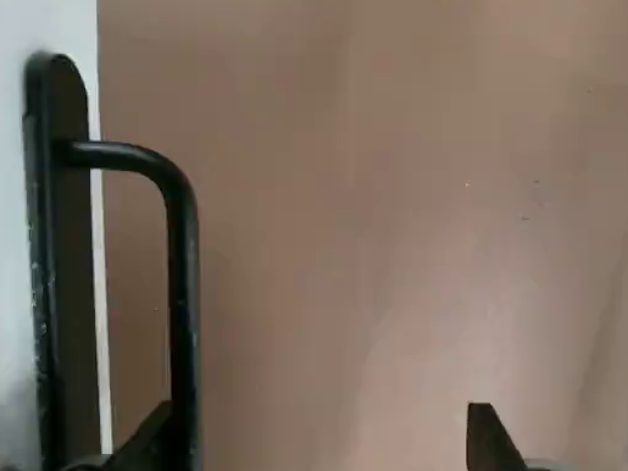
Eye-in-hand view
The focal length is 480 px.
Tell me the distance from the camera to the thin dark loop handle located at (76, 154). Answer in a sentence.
Measured from the camera, the thin dark loop handle located at (76, 154) is 11.6 centimeters away.
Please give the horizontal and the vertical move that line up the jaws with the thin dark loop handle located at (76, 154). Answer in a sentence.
The in-plane displacement between the gripper axis and the thin dark loop handle located at (76, 154) amounts to 6.0 centimeters left and 8.0 centimeters up.
